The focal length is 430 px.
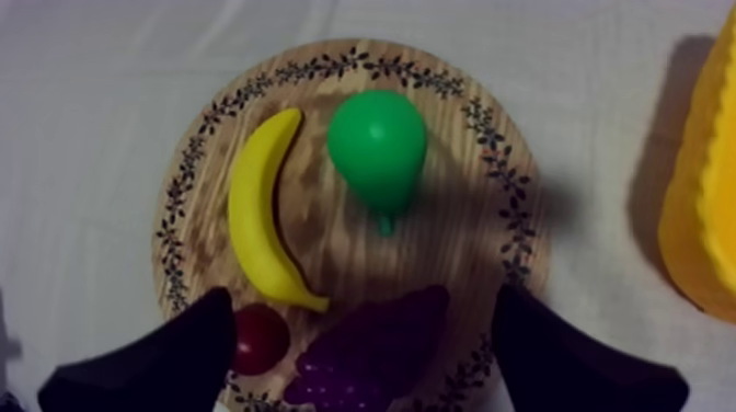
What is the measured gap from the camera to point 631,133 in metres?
0.272

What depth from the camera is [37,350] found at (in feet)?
1.143

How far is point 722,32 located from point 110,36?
0.579 m

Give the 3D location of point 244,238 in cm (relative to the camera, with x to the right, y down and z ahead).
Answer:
(-9.1, 2.1, 27.8)

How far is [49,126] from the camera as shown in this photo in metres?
0.396

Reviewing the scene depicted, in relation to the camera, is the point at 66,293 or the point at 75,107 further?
the point at 75,107

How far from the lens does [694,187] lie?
6.64 inches

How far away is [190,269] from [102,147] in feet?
0.595

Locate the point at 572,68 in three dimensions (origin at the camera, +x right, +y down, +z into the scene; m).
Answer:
(0.146, -0.106, 0.289)

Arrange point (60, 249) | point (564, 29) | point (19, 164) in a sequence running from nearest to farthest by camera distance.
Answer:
point (564, 29)
point (60, 249)
point (19, 164)

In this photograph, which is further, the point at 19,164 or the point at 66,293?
the point at 19,164

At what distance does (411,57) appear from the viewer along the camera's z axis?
30.0 centimetres

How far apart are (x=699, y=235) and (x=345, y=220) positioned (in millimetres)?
225

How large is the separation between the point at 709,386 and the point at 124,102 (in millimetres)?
580

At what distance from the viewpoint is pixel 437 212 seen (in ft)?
0.936

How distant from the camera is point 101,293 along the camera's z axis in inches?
13.32

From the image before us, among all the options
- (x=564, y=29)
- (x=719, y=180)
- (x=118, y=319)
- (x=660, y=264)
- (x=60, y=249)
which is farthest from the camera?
(x=60, y=249)

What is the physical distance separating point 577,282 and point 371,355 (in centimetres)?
14.6

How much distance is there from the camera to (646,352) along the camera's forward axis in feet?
0.800

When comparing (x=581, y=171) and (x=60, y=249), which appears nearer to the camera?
(x=581, y=171)

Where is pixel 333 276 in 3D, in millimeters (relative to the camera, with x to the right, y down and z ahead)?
(-33, 48, 295)

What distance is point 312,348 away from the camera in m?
0.245

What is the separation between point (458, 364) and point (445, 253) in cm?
7.4
